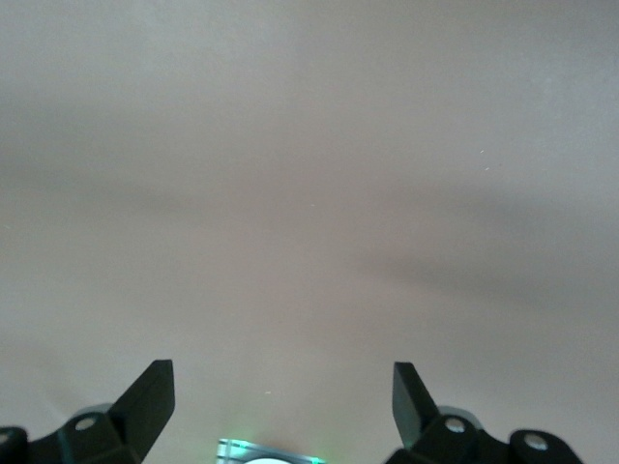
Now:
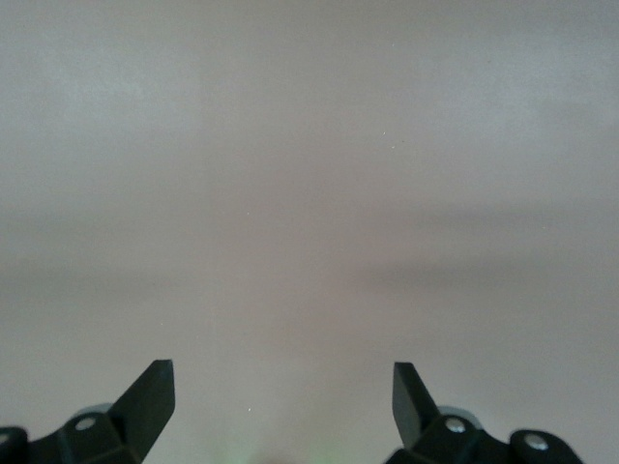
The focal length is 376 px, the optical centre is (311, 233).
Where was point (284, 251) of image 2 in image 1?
[342, 251]
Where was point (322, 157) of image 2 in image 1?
[408, 162]
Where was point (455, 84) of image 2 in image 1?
[581, 112]
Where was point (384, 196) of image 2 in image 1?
[463, 218]
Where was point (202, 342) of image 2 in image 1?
[237, 320]
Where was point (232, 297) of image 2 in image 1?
[277, 284]
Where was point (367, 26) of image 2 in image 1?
[499, 25]
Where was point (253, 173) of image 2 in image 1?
[330, 164]
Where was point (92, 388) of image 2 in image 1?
[122, 337]
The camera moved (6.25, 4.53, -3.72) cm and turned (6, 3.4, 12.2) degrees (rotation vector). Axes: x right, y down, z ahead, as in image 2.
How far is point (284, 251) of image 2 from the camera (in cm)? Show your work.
Same point in image 1: (342, 251)
Lens distortion: small
Without the rotation = (342, 251) rotated by (-6, -3.4, -12.2) degrees = (327, 286)
Parallax in x = 327 − 284 = 43 px
Pixels from centre = 327 − 311 = 16 px
Depth = (focal length × move right − pixels from centre × move ahead) ÷ parallax = (376 × 6.25 − 16 × (-3.72)) ÷ 43 = (2350 − (-59.52)) ÷ 43 = 2409.52 ÷ 43 = 56.0 cm
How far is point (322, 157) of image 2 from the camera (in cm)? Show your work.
Same point in image 1: (408, 162)
Lens distortion: small
Without the rotation = (408, 162) rotated by (-6, -3.4, -12.2) degrees = (371, 187)
Parallax in x = 371 − 322 = 49 px
Pixels from centre = 371 − 311 = 60 px
Depth = (focal length × move right − pixels from centre × move ahead) ÷ parallax = (376 × 6.25 − 60 × (-3.72)) ÷ 49 = (2350 − (-223.2)) ÷ 49 = 2573.2 ÷ 49 = 52.5 cm
